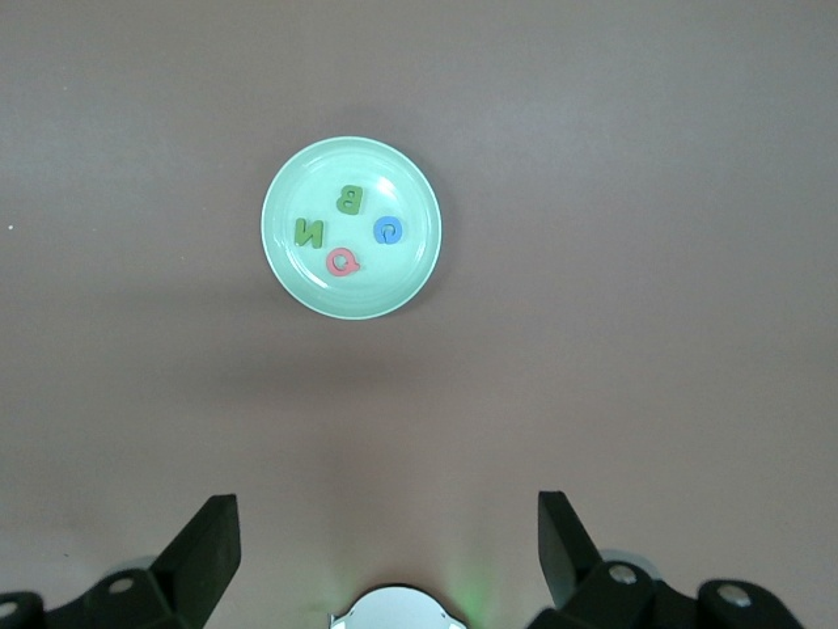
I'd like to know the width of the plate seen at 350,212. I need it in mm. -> 196 mm
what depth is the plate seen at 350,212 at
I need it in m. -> 0.57 m
